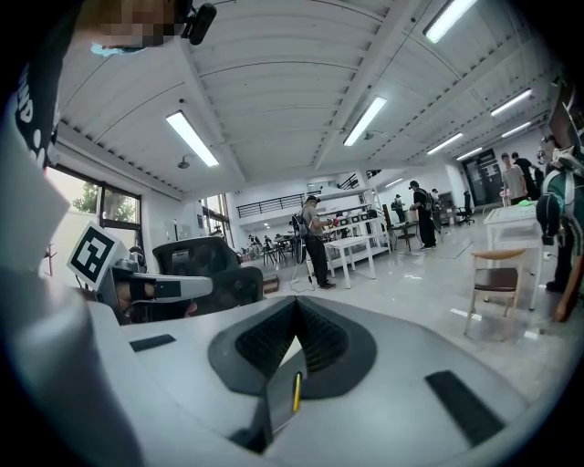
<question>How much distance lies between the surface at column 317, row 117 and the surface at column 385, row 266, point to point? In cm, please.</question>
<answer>306.9 centimetres.</answer>
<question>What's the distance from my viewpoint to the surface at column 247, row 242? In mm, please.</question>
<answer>4043 millimetres.</answer>
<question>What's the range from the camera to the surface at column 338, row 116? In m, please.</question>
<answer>1.889 metres.</answer>
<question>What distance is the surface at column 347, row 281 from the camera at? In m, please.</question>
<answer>2.067 metres.</answer>
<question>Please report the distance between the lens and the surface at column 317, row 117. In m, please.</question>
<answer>1.949 metres.</answer>
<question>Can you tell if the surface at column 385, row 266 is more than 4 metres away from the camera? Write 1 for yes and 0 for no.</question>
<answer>0</answer>
